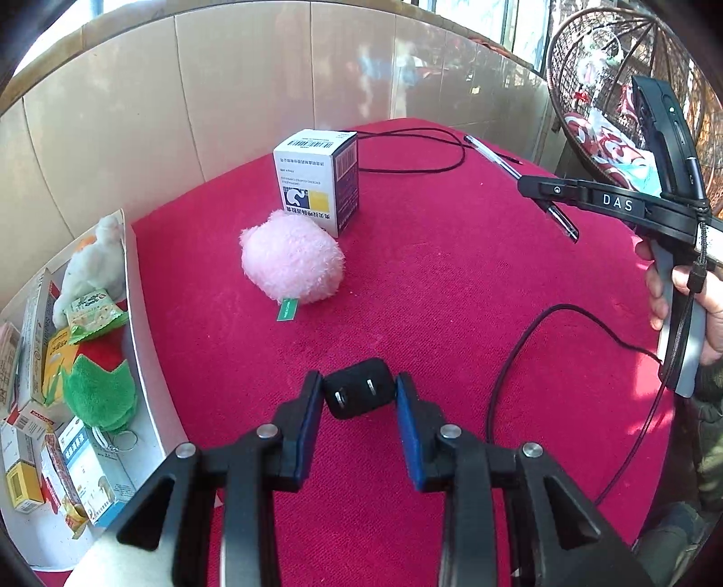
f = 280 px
is the pink plush ball @ x=292, y=260 nearer to camera compared to the black plug adapter @ x=359, y=393
(Y/N) N
I need to know: is the white tray @ x=140, y=325 over 7 cm from the camera? (Y/N) Y
How far does point x=499, y=159 lie from the point of view of this shot? Roughly 20.0 cm.
How far into the scene is point x=379, y=148, counting from the camera? Somewhere near 36.2 cm.
Which object has the greater depth, point x=378, y=542 or point x=176, y=458? My answer is point x=378, y=542.
Point x=542, y=307 — depth? Estimated at 19.4 cm.
